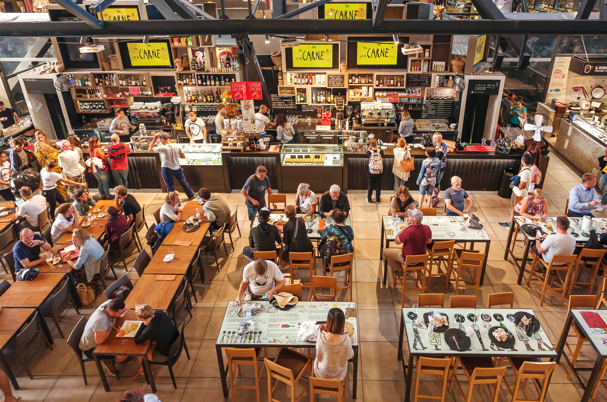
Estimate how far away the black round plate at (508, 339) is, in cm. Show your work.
Edge pixels: (489, 338), (514, 338)
True size ≈ 27.9 cm
Size in the image = 514 - 489 = 25 px
Focal length ≈ 420 px
Distance from the camera = focal length × true size / size in the image = 420 × 27.9 / 25 = 468.7 cm
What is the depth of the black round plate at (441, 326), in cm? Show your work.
Edge pixels: (423, 318), (448, 318)
True size ≈ 28.8 cm
Size in the image = 448 - 423 = 25 px
Distance from the camera = focal length × true size / size in the image = 420 × 28.8 / 25 = 483.8 cm
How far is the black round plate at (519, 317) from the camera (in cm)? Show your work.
Edge pixels: (513, 314), (540, 326)
True size ≈ 34.3 cm
Size in the image = √((540 - 513)² + (326 - 314)²) = 30 px
Distance from the camera = focal length × true size / size in the image = 420 × 34.3 / 30 = 480.2 cm
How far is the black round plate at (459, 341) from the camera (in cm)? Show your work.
Edge pixels: (444, 339), (470, 339)
True size ≈ 28.6 cm
Size in the image = 470 - 444 = 26 px
Distance from the camera = focal length × true size / size in the image = 420 × 28.6 / 26 = 462.0 cm
